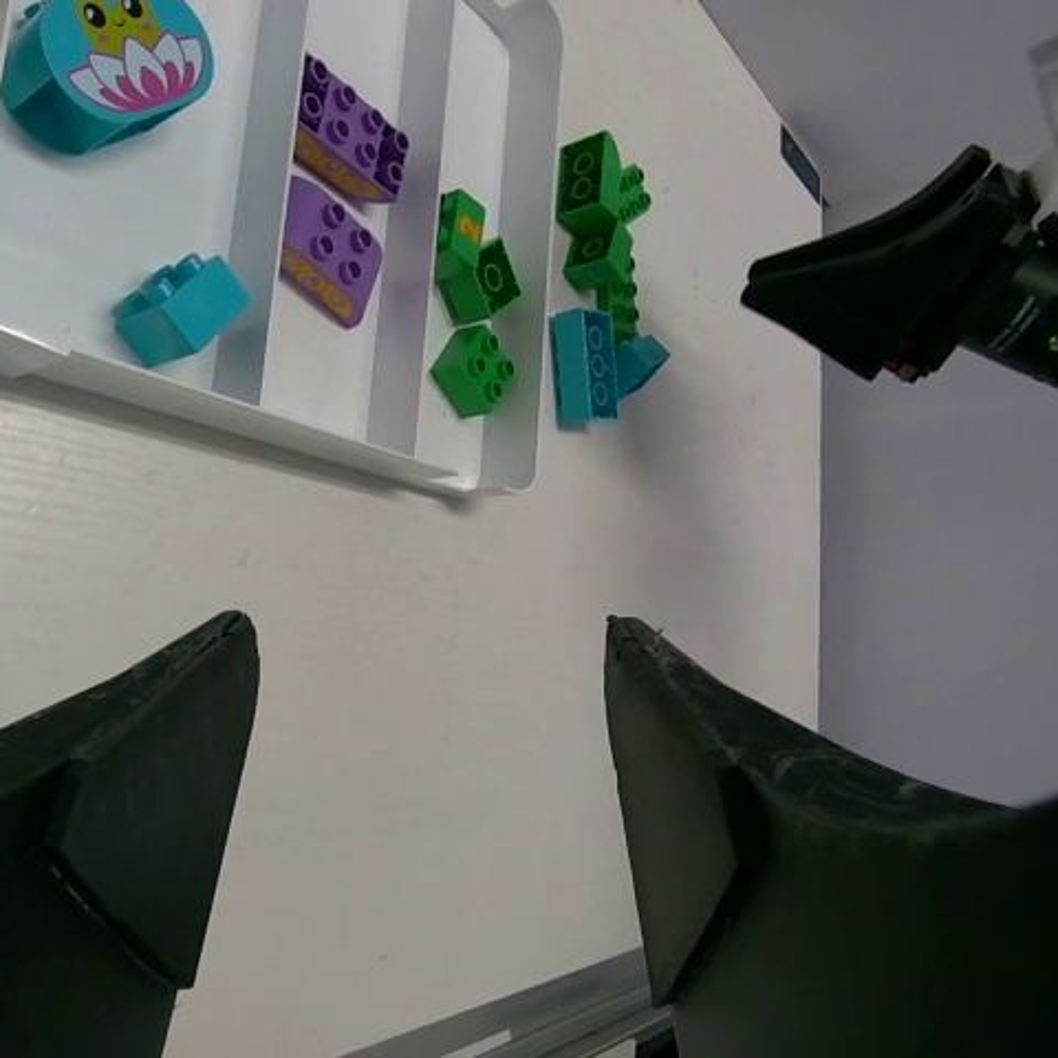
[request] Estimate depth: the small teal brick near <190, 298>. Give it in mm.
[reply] 285 mm
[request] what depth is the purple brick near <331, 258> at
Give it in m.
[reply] 0.35 m
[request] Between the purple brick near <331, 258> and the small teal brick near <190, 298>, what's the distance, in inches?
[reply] 3 in
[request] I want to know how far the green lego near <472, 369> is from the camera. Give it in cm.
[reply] 41 cm
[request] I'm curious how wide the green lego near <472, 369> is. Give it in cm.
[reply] 4 cm
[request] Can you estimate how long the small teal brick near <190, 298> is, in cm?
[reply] 4 cm
